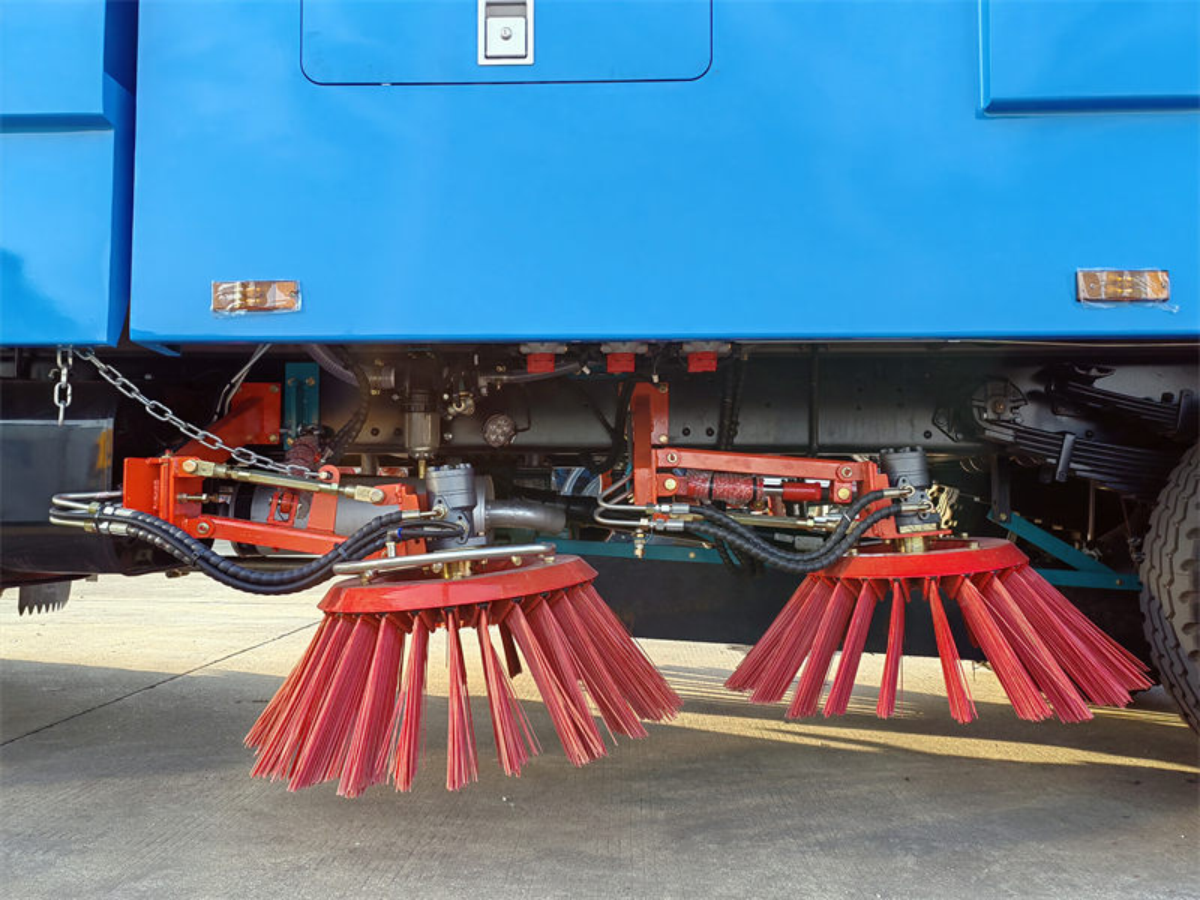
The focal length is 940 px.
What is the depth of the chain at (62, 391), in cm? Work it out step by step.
Endpoints: (63, 348), (62, 425)
Physical size ≈ 13.7 cm
Size in the image = sqrt((63 - 62)^2 + (425 - 348)^2) = 77 px
Distance = focal length * physical size / size in the image = 940 * 13.7 / 77 = 167.2 cm
